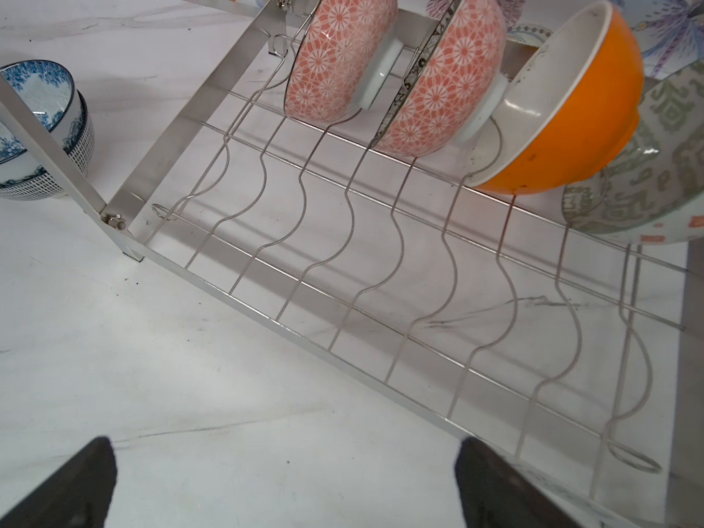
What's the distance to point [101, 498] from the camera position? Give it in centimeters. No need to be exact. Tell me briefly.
The camera sees point [101, 498] at a depth of 8 centimeters.
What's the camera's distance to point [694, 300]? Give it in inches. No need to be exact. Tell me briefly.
In camera coordinates, point [694, 300] has a depth of 10 inches.
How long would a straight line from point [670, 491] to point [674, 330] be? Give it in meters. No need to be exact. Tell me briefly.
The distance of point [670, 491] from point [674, 330] is about 0.13 meters.
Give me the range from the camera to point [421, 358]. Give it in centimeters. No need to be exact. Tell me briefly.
Point [421, 358] sits 27 centimeters from the camera.
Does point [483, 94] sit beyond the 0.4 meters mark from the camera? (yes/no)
no
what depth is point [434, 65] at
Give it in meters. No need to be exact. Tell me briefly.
From where the picture was taken, point [434, 65] is about 0.22 meters away.
